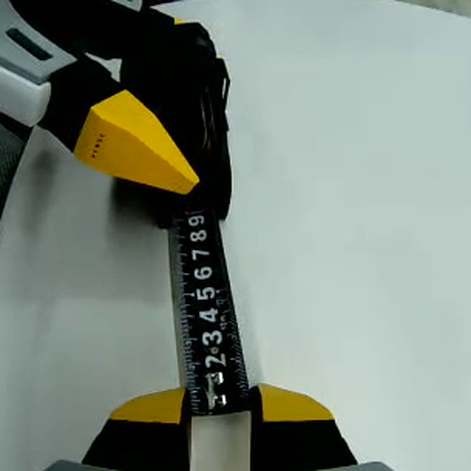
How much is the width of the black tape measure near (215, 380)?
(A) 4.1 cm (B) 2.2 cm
(B) 2.2 cm
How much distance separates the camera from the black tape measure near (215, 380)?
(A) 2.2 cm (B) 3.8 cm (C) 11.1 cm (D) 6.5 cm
(C) 11.1 cm
